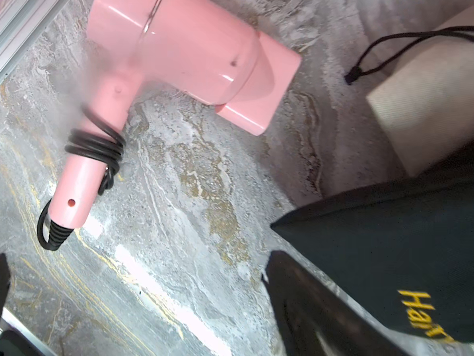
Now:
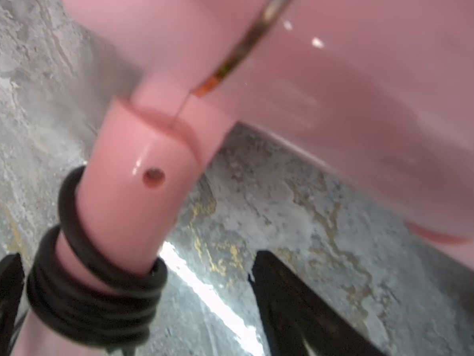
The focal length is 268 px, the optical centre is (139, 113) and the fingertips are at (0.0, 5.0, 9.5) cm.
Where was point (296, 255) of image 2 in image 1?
[187, 145]
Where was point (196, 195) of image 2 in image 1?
[139, 121]
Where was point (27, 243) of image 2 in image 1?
[53, 157]
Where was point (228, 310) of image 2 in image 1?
[158, 179]
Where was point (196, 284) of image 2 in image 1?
[142, 168]
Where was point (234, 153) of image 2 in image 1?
[155, 99]
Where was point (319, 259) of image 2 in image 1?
[197, 147]
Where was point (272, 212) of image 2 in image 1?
[174, 126]
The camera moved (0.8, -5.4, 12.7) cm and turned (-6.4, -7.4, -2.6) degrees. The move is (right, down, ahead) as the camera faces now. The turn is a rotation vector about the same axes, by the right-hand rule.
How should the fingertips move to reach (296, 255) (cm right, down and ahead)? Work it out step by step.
Match in image 1: (187, 145)
Lens distortion: small
Without the rotation = (187, 145) rotated by (6.4, 7.4, 2.6) degrees = (222, 118)
Shift in y = 118 - 255 = -137 px
Pixels from centre = 118 - 113 = 5 px
Depth = (focal length · move down - pixels from centre · move ahead) / shift = (268 · (-5.4) - 5 · 12.7) / (-137) = (-1447.2 - 63.5) / (-137) = -1510.7 / (-137) = 11.0 cm
Right of the camera ≈ 6.5 cm
Down from the camera ≈ 5.4 cm
From the fingertips = (right, down, depth) - fingertips = (6.5, 5.4, 11.0) - (0.0, 5.0, 9.5) = (6.5, 0.4, 1.5) cm
Is that point where the fingertips would close? no
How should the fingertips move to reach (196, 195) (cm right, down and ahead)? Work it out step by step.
Match in image 1: (139, 121)
Lens distortion: small
Without the rotation = (139, 121) rotated by (6.4, 7.4, 2.6) degrees = (174, 92)
Shift in y = 92 - 195 = -103 px
Pixels from centre = 92 - 113 = -21 px
Depth = (focal length · move down - pixels from centre · move ahead) / shift = (268 · (-5.4) - (-21) · 12.7) / (-103) = (-1447.2 - (-266.7)) / (-103) = -1180.5 / (-103) = 11.5 cm
Right of the camera ≈ 2.5 cm
Down from the camera ≈ 3.3 cm
From the fingertips = (right, down, depth) - fingertips = (2.5, 3.3, 11.5) - (0.0, 5.0, 9.5) = (2.5, -1.7, 2.0) cm
Is that point where the fingertips would close? no
